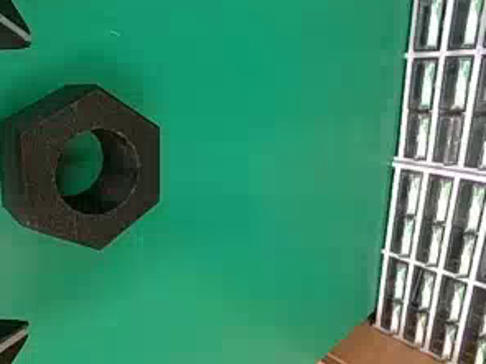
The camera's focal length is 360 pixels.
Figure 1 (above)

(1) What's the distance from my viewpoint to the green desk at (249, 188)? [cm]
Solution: 37.3
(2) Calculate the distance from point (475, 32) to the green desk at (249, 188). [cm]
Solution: 38.1
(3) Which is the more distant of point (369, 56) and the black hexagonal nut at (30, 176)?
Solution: point (369, 56)
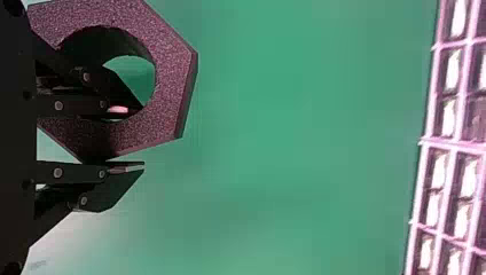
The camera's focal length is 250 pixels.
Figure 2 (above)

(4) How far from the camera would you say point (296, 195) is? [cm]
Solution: 34.6
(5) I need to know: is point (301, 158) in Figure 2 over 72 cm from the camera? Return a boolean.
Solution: false
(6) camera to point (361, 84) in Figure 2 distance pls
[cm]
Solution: 36.8
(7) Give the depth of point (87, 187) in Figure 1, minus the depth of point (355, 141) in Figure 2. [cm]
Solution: -13.8
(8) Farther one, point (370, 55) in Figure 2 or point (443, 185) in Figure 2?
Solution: point (443, 185) in Figure 2
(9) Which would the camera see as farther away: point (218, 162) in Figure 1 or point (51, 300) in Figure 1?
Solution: point (218, 162) in Figure 1
